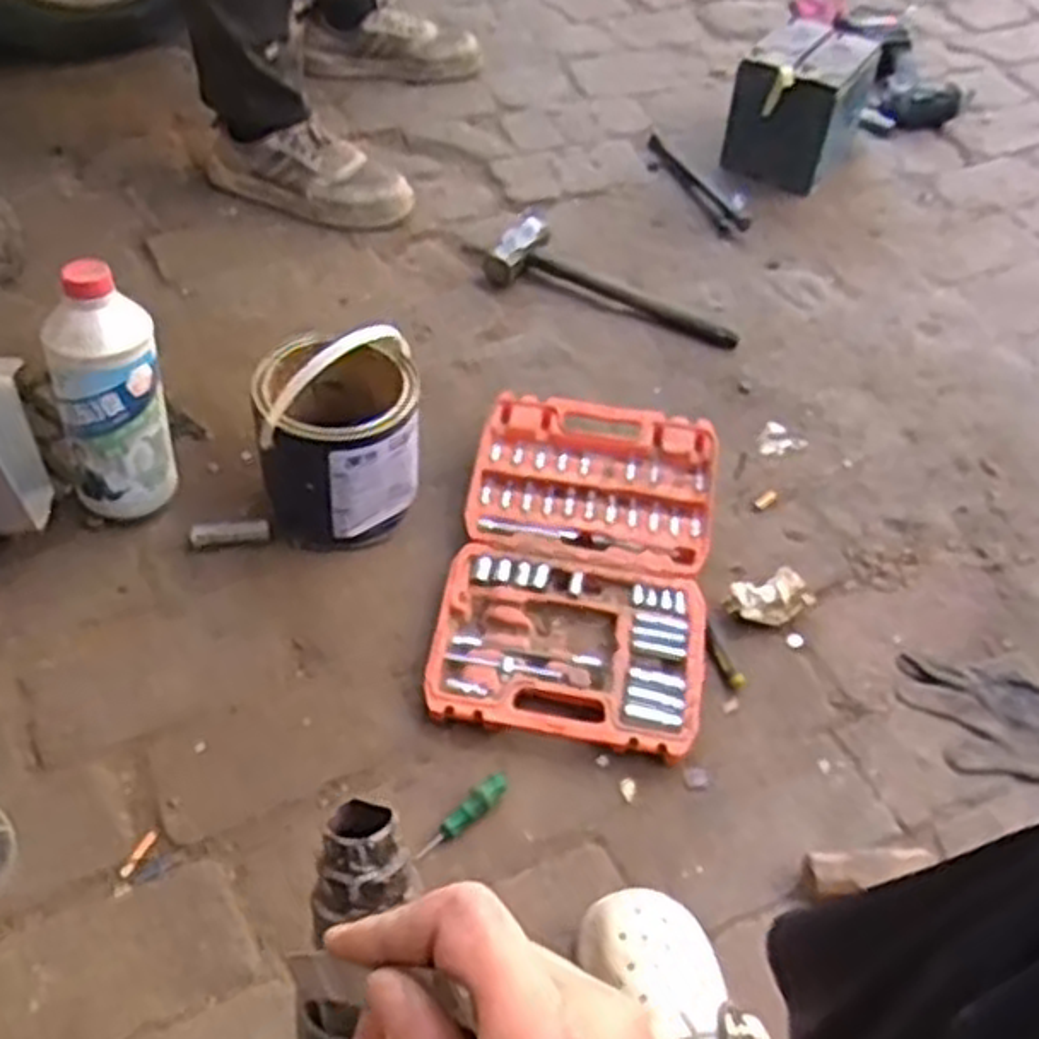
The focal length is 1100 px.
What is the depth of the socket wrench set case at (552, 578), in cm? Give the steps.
Opposite edges: (617, 407), (559, 737)
True span parallel to the image plane ≈ 33.5 cm
Apparent span = √((617 - 559)² + (737 - 407)²) = 335 px
Depth = focal length · true span / apparent span = 1100 · 33.5 / 335 = 110.0 cm
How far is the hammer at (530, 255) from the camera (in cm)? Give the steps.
Opposite edges: (483, 263), (737, 334)
True span parallel to the image plane ≈ 33.6 cm
Apparent span = √((737 - 483)² + (334 - 263)²) = 264 px
Depth = focal length · true span / apparent span = 1100 · 33.6 / 264 = 140.0 cm
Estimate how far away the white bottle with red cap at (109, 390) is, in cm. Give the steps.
Opposite edges: (81, 259), (138, 520)
True span parallel to the image plane ≈ 25.5 cm
Apparent span = √((138 - 81)² + (520 - 259)²) = 267 px
Depth = focal length · true span / apparent span = 1100 · 25.5 / 267 = 105.1 cm
